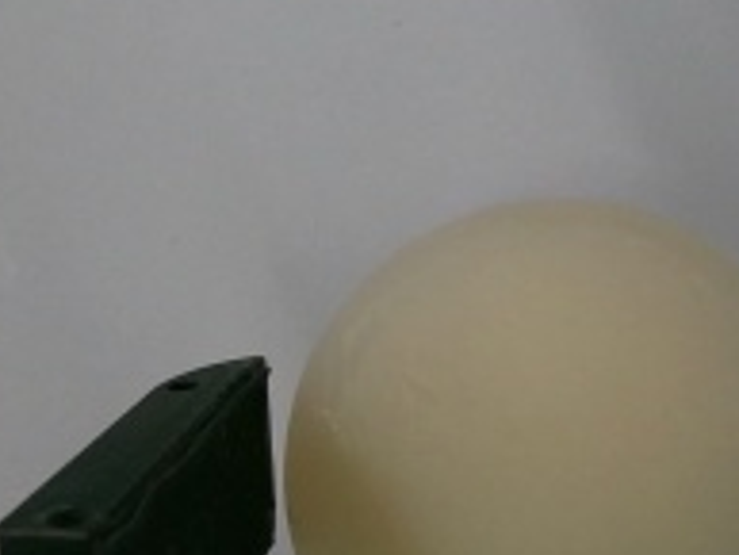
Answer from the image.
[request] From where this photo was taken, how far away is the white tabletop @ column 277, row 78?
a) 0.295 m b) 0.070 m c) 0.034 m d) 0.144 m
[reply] d
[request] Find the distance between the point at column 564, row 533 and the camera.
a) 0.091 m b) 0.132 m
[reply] a
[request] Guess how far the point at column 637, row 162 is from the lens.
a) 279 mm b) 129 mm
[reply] b
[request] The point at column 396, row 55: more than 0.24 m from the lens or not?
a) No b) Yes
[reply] a
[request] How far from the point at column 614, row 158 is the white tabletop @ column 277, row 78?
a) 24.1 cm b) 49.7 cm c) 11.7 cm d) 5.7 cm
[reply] d
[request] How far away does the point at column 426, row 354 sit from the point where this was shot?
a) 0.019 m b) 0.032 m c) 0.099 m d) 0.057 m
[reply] c
